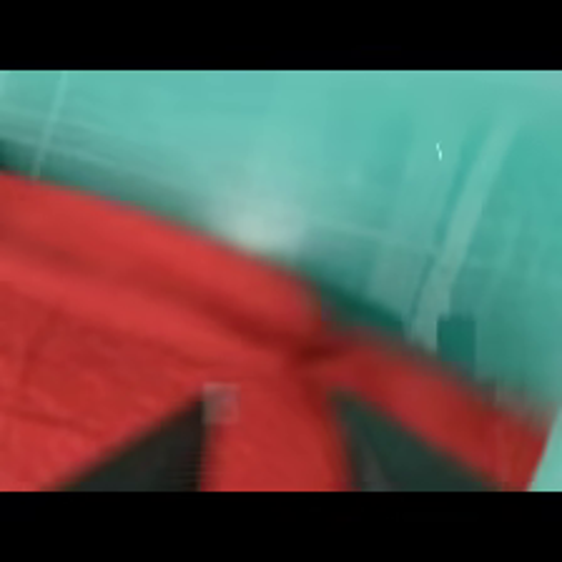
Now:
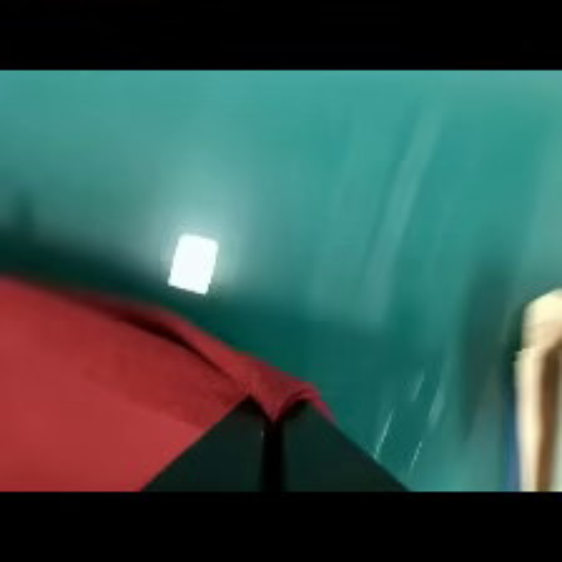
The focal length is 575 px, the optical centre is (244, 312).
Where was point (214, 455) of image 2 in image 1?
on the gripper
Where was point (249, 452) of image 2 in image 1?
on the gripper
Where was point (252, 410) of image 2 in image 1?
on the gripper
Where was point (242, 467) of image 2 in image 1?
on the gripper
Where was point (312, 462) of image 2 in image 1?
on the gripper
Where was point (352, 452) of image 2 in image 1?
on the gripper
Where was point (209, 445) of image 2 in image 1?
on the gripper
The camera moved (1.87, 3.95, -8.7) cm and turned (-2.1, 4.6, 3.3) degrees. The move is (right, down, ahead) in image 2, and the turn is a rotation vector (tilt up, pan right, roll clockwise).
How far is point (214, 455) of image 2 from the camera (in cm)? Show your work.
Same point in image 1: it moves with the camera, so can't triangulate
Depth by eye ≈ 14.2 cm
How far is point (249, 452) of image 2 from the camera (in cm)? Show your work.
Same point in image 1: it moves with the camera, so can't triangulate
Depth by eye ≈ 14.5 cm
